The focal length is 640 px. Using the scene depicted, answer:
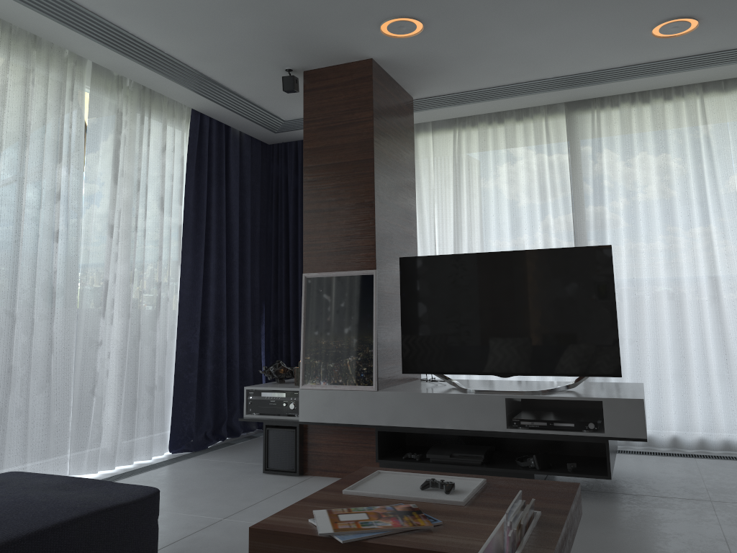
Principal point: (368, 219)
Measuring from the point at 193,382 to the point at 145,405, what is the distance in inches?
17.9

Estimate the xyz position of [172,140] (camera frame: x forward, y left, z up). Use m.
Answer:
(4.74, 1.46, 0.59)

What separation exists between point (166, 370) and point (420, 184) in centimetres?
249

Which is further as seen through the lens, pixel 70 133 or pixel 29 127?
pixel 70 133

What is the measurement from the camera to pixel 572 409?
12.0ft

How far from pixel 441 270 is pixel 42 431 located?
2.43 meters

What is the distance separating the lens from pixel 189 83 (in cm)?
442

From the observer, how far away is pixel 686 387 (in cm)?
435

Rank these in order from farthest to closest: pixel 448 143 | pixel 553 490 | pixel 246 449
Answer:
pixel 448 143
pixel 246 449
pixel 553 490

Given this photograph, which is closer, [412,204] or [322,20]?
[322,20]

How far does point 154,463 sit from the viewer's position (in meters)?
4.21

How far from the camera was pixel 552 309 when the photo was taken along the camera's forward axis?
11.6 feet

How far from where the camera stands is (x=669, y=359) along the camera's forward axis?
4.48m

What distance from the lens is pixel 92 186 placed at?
401 cm

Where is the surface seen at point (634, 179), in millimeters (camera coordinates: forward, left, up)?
(4699, -1966, 296)

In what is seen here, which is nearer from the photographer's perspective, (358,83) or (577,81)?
(358,83)

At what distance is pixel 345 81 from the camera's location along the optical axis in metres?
4.09

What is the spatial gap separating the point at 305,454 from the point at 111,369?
53.9 inches

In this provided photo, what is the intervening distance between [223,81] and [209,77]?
10 centimetres

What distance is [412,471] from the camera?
236 cm

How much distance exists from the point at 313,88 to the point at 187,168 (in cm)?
131

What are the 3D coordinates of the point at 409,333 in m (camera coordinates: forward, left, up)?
(3.84, -0.25, -0.69)

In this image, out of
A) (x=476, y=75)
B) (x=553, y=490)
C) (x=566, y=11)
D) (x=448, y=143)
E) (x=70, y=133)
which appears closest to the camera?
(x=553, y=490)
